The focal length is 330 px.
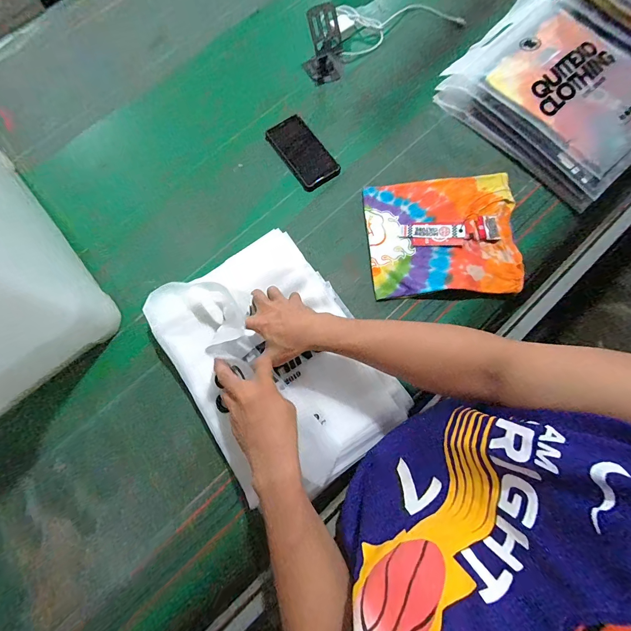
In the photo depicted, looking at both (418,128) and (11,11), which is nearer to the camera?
(418,128)

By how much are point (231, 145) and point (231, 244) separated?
21.4 centimetres

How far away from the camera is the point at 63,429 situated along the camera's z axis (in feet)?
1.814

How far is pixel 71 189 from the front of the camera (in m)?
0.666

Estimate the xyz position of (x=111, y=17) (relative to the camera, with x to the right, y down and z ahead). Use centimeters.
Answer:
(-49.3, -72.6, 79.2)

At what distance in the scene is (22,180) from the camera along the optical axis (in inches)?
26.58

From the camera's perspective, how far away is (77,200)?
2.148 feet

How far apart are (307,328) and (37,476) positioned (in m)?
0.501

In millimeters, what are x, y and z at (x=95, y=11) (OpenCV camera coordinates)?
(-531, -739, 791)

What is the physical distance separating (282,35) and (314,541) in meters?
0.965

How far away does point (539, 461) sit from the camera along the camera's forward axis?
235 mm

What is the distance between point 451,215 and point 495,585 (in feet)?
1.784

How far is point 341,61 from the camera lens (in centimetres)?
70.0

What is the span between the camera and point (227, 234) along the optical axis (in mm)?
640

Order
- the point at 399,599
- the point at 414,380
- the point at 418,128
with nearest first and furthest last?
1. the point at 399,599
2. the point at 414,380
3. the point at 418,128

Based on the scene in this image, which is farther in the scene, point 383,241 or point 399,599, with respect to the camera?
point 383,241

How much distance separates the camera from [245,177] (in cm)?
65.3

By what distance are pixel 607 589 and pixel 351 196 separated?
0.586m

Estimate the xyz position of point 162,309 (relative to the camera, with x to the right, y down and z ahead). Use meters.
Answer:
(-0.242, -0.011, 0.524)

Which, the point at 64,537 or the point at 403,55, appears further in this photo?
the point at 403,55

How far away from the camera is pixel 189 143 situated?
68.4 cm

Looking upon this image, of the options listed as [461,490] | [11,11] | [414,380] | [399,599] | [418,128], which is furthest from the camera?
[11,11]

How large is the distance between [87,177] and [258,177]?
357mm
